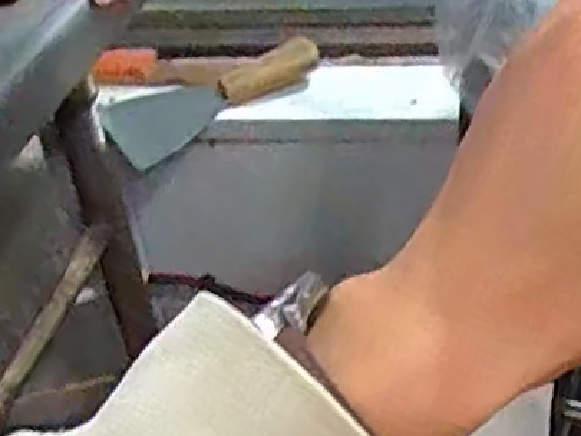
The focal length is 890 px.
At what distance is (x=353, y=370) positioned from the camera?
22.3 centimetres

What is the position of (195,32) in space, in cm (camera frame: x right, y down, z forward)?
(-10.1, -19.9, 99.2)

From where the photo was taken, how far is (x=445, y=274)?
23.3 centimetres

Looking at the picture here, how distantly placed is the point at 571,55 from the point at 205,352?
12.1 centimetres

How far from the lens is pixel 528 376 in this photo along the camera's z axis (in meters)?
0.221

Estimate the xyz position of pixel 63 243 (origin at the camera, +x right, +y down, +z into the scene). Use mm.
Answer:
(-197, 23, 793)

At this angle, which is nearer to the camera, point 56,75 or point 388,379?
point 388,379

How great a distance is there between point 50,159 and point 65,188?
0.115 ft

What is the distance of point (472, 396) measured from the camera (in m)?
0.219

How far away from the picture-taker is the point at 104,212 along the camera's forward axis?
85.3 centimetres

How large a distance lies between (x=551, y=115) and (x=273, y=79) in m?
0.660

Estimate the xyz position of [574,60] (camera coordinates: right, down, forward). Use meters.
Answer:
(0.071, -0.039, 0.222)

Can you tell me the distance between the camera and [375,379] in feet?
0.727

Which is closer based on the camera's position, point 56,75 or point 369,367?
point 369,367

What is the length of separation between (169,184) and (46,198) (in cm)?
12.7

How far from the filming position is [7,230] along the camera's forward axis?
0.719 metres

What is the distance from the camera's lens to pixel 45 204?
2.525 ft

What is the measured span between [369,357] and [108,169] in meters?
0.645

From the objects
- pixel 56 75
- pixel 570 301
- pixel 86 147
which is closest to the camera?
pixel 570 301

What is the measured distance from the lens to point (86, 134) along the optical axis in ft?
2.657

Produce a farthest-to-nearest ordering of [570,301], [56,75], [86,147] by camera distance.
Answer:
[86,147] > [56,75] > [570,301]
